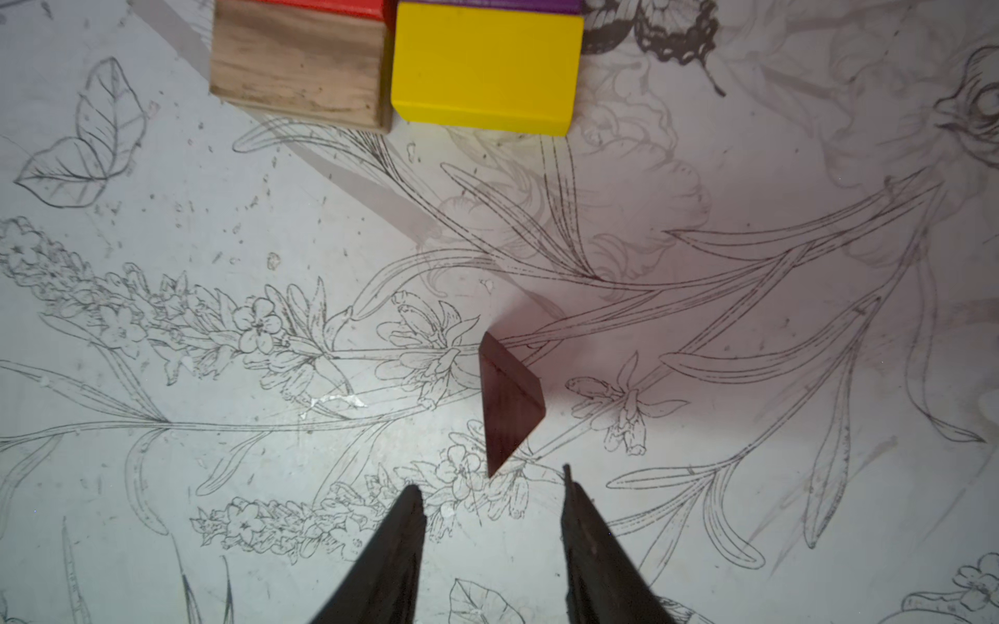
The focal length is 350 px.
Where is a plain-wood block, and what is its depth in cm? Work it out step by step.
Position in the image: (303, 63)
Opposite edges: (212, 49), (390, 77)
Size in pixels = sqrt((390 - 212)^2 + (77 - 49)^2) = 180 px
Real size: about 6.2 cm
Distance = focal length * real size / size in pixels = 350 * 6.2 / 180 = 12.1 cm
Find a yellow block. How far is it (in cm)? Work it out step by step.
Position in the image: (487, 66)
Opposite edges: (394, 61), (576, 76)
Size in pixels = sqrt((576 - 394)^2 + (76 - 61)^2) = 183 px
Real size: about 6.0 cm
Distance = focal length * real size / size in pixels = 350 * 6.0 / 183 = 11.5 cm
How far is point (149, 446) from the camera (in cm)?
15.8
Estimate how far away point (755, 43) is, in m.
0.12
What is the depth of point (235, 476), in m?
0.16
